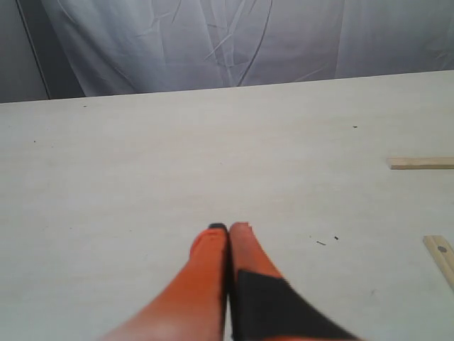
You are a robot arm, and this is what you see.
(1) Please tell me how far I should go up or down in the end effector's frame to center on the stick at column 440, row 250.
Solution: 12.9 centimeters down
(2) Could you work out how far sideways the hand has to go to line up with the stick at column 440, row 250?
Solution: 20.1 centimeters right
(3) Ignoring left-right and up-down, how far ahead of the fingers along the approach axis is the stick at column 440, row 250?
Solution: approx. 17.9 centimeters
